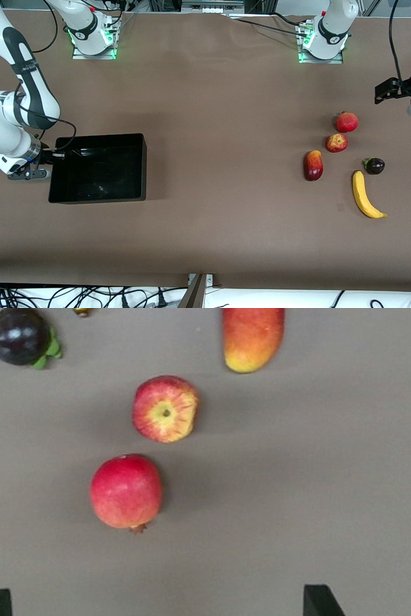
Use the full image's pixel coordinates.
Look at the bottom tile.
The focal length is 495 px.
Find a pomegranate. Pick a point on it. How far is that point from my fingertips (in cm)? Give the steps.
Where the fingertips would meet: at (161, 598), depth ≈ 16.4 cm
Pomegranate: at (127, 493), depth ≈ 51.3 cm
Forward = object depth - fingertip depth = 51.3 - 16.4 = 34.9 cm
Right of the fingertips ≈ -5.7 cm
Down from the fingertips ≈ 2.3 cm
Distance = sqrt(forward^2 + right^2 + down^2) = sqrt(34.9^2 + (-5.7)^2 + 2.3^2) = 35.4 cm
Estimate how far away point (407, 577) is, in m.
0.607
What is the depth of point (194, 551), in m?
0.599
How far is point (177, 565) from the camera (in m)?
0.604
